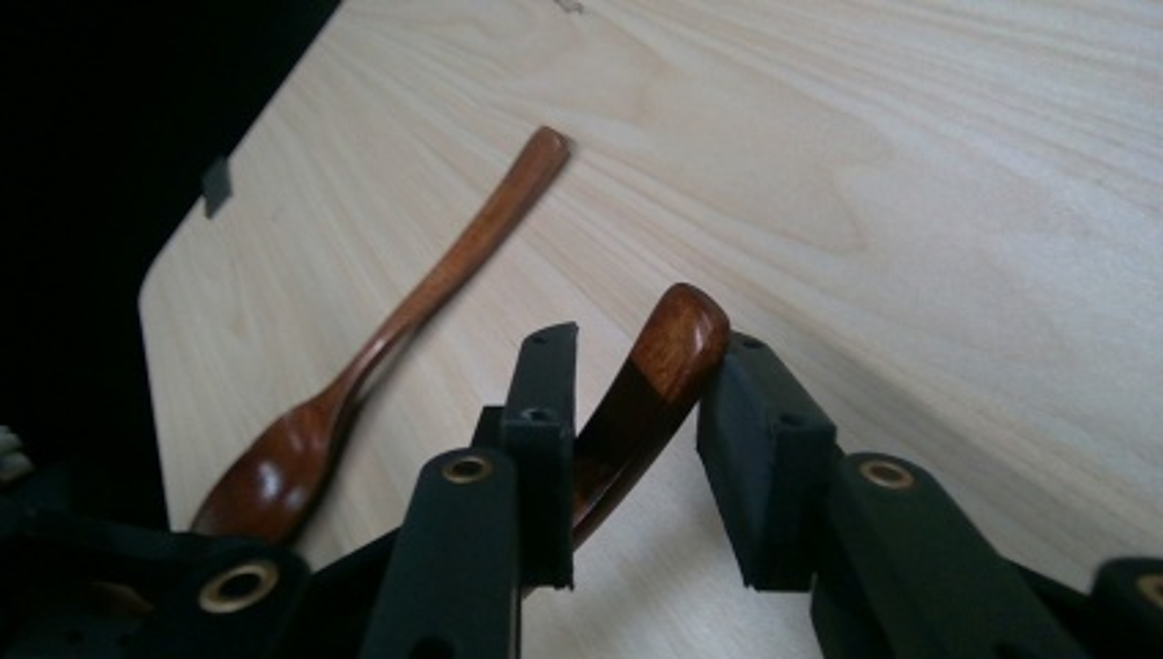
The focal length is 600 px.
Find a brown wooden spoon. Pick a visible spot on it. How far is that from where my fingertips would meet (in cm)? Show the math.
Where the fingertips would meet: pixel (627, 375), depth: about 11.2 cm
Brown wooden spoon: pixel (681, 347), depth: about 8.9 cm
Ahead = object depth - fingertip depth = 8.9 - 11.2 = -2.3 cm
Right of the fingertips: about 0.6 cm
Down from the fingertips: about -0.6 cm
Total distance = sqrt(ahead^2 + right^2 + down^2) = sqrt((-2.3)^2 + 0.6^2 + (-0.6)^2) = 2.5 cm
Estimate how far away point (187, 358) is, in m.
0.292
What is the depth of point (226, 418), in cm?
25.0
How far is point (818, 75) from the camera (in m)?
0.147
